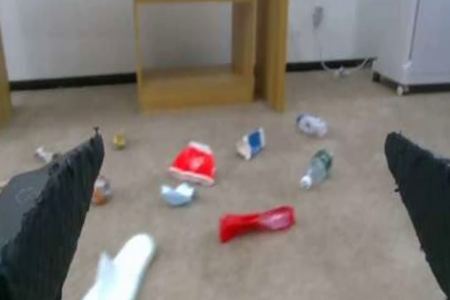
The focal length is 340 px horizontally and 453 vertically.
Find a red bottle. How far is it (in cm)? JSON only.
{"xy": [278, 219], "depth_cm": 92.0}
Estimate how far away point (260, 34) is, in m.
1.821
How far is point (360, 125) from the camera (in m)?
1.533
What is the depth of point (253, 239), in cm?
89.5
